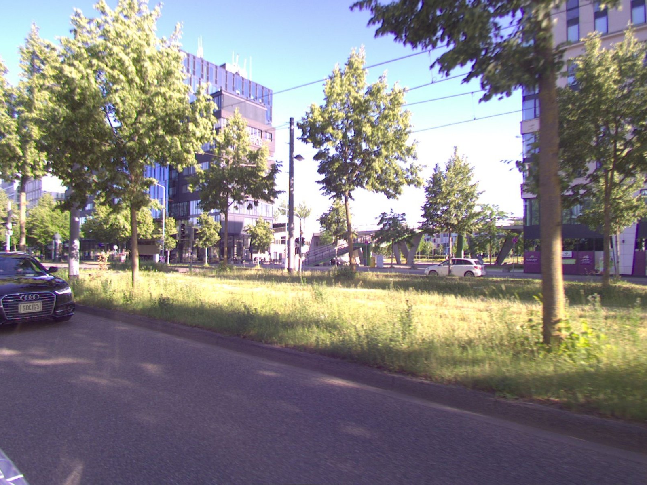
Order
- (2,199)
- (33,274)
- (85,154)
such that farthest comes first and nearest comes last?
(2,199), (85,154), (33,274)

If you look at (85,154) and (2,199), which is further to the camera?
(2,199)

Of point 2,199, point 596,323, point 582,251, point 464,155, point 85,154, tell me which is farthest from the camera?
point 2,199

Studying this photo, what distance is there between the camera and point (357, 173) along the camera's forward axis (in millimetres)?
21620

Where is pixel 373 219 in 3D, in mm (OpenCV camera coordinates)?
(6174, -2829, 50948)

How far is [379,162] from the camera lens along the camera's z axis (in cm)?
1928

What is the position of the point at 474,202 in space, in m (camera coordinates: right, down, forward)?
(10.65, -2.79, 29.22)

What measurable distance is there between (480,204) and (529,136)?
1014 inches

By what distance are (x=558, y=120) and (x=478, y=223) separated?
24.8m

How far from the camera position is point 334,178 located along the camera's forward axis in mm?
20660

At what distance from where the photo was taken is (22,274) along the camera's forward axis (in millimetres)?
8309

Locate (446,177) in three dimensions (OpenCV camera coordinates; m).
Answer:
(8.30, -4.26, 27.76)

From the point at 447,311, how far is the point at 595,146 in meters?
8.31

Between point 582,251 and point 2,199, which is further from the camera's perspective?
point 2,199

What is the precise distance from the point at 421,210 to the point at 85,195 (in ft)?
78.9

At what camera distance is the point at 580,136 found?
12.7 m

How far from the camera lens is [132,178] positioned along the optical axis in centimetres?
1049

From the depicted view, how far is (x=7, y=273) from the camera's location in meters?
8.25

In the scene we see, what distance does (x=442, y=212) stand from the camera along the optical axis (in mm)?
30174

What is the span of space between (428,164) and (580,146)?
765 cm

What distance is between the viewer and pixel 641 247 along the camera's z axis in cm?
3308

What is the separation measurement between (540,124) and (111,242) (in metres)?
67.0

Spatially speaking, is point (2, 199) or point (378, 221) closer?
point (378, 221)
